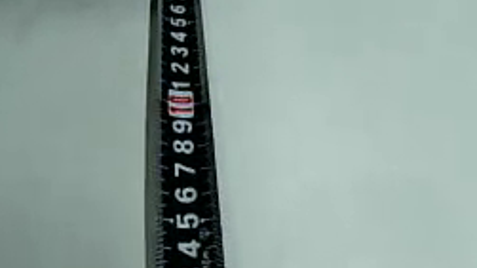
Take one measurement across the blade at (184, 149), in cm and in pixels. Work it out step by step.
Physical size ≈ 2.7 cm
Endpoints: (146, 153), (214, 147)
Apparent size = √((214 − 146)² + (153 − 147)²) = 68 px
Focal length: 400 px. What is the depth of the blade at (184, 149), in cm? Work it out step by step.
Depth = focal length × physical size ÷ apparent size = 400 × 2.7 ÷ 68 = 15.9 cm
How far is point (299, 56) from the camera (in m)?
0.191
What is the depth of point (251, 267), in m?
0.144
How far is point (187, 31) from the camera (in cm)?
18.5
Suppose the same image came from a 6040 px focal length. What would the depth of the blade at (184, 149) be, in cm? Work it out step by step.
Depth = focal length × physical size ÷ apparent size = 6040 × 2.7 ÷ 68 = 239.8 cm
